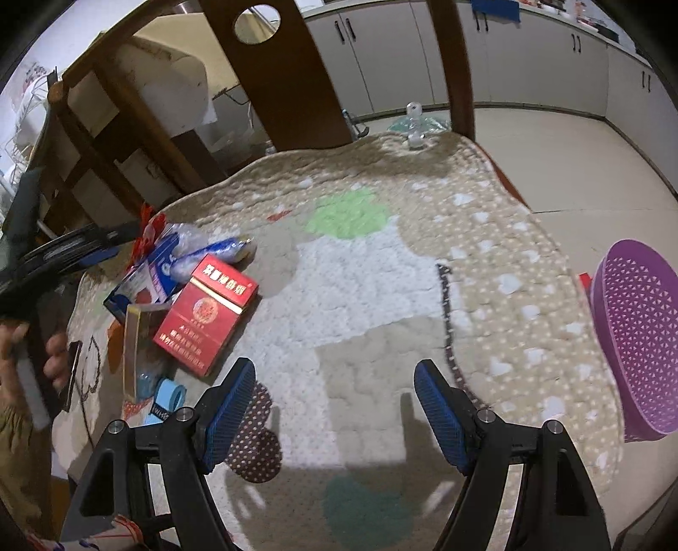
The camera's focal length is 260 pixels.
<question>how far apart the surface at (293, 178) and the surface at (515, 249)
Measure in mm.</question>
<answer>261</answer>
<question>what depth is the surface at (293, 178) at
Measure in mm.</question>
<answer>304</answer>
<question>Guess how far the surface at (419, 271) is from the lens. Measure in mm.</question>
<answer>190</answer>
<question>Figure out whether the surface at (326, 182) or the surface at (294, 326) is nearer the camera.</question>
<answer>surface at (294, 326)</answer>
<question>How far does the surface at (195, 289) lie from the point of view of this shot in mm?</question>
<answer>196</answer>
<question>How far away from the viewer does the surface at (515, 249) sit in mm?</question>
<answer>166</answer>
